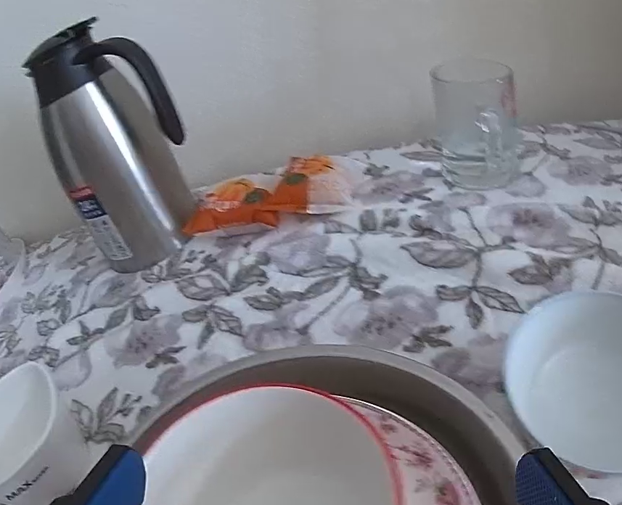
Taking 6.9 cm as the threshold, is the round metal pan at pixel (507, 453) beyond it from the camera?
Yes.
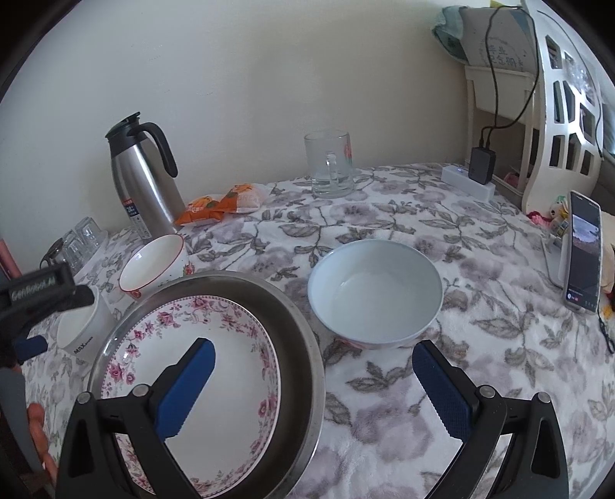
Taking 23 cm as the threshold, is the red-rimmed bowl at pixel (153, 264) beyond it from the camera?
Yes.
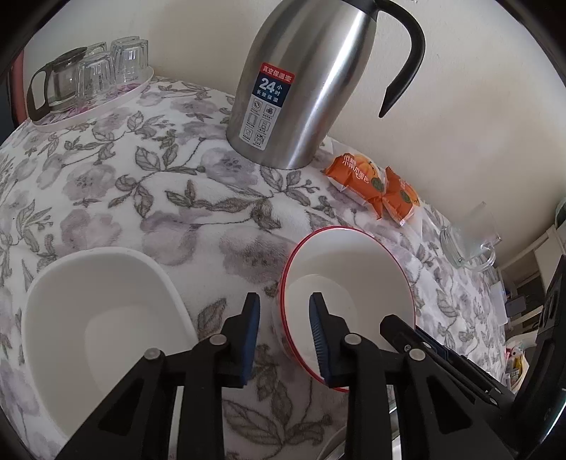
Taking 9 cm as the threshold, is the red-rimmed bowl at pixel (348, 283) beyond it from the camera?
Yes.
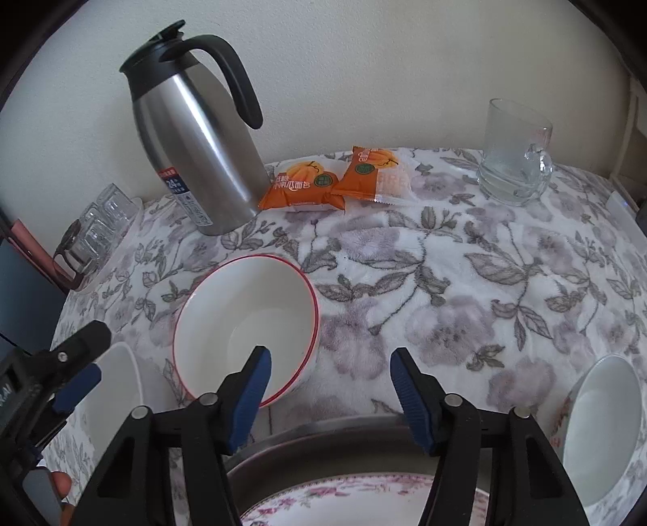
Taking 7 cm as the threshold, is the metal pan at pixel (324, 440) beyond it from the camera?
Yes.
